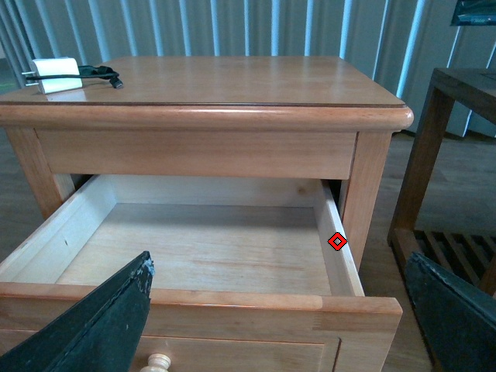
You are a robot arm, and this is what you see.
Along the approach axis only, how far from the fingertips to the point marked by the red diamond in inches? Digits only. 7.2
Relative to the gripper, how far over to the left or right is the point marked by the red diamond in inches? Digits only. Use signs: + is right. 3.4
